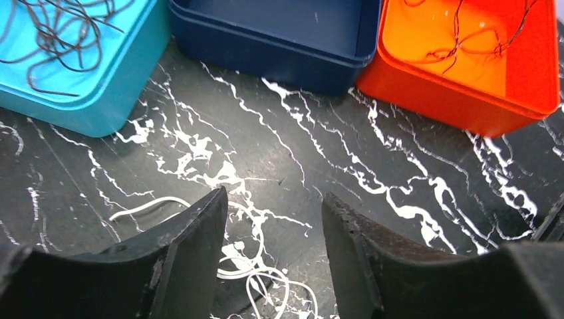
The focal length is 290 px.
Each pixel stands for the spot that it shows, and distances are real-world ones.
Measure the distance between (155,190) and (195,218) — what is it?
0.156 m

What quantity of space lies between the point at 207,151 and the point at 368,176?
6.03 inches

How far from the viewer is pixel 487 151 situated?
30.9 cm

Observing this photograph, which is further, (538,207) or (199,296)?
(538,207)

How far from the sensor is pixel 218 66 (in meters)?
0.284

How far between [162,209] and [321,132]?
0.160 meters

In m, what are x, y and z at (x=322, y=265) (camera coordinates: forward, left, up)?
(0.245, -0.039, -0.088)

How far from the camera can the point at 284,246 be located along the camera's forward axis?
24.5 cm

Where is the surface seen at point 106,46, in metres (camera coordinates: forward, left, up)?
(0.266, 0.160, 0.108)

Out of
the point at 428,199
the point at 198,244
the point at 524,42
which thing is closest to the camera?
the point at 198,244

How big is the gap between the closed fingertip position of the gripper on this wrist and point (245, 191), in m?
0.107

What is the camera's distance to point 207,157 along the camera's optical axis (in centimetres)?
25.6

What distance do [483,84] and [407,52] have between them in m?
0.099

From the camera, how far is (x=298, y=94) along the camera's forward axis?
29.0 centimetres

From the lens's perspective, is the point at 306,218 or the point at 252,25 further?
the point at 252,25

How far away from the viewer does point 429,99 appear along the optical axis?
281 millimetres

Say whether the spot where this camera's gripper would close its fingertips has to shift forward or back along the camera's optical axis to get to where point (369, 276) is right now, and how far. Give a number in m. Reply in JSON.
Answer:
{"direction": "back", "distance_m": 0.074}

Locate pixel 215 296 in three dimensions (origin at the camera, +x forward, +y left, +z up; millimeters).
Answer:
(224, 48, -105)

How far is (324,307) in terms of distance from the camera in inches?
9.27

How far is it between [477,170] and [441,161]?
0.139ft

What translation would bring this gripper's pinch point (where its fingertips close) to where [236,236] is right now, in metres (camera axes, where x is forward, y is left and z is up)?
(0.091, 0.031, -0.044)

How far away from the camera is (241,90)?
0.281m

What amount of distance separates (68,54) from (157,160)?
0.423 ft

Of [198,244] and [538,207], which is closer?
[198,244]

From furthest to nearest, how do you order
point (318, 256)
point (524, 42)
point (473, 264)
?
point (524, 42), point (318, 256), point (473, 264)

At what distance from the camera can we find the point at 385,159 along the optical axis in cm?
28.5

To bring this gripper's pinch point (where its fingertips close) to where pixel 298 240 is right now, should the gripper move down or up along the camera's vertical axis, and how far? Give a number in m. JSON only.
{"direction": "down", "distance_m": 0.050}
